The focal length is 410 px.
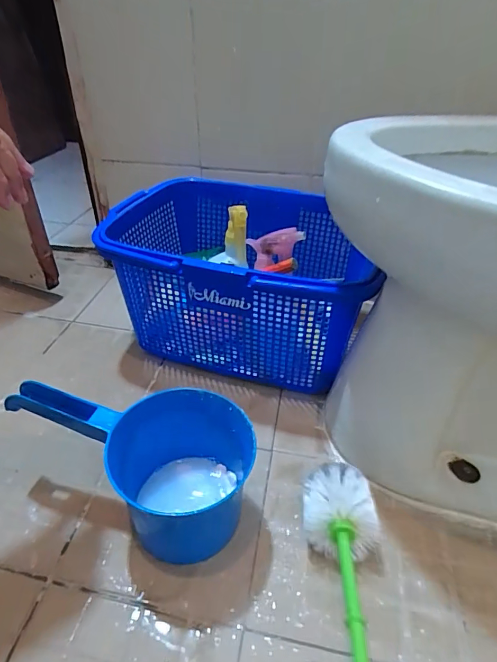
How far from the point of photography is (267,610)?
1.316ft

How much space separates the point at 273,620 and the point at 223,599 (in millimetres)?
51

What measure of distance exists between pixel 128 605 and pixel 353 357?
1.186 ft

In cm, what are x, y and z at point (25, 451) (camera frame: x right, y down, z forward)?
(-29.3, 15.8, 52.9)

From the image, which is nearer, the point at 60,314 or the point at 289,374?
the point at 289,374

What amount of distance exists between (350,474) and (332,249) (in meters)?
0.43

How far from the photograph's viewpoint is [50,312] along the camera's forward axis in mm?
772

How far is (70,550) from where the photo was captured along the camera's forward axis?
434 mm

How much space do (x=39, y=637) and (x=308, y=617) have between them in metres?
0.25

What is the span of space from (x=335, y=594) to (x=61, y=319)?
2.081 feet

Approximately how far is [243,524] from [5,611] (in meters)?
0.24

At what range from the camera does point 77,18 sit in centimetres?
65.2

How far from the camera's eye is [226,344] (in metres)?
0.59

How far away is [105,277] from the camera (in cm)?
89.3

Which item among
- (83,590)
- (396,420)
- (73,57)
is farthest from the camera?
(73,57)

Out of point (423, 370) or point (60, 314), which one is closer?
point (423, 370)

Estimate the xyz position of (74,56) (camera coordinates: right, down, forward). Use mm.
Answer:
(-301, -476, 685)

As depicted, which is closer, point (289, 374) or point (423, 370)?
point (423, 370)

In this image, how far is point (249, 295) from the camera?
0.50 m

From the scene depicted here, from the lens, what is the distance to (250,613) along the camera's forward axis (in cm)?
39.8

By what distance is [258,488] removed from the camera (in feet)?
1.65

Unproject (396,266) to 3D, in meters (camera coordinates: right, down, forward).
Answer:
(0.123, -0.054, 0.339)

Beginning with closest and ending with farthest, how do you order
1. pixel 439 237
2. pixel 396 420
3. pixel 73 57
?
1. pixel 439 237
2. pixel 396 420
3. pixel 73 57
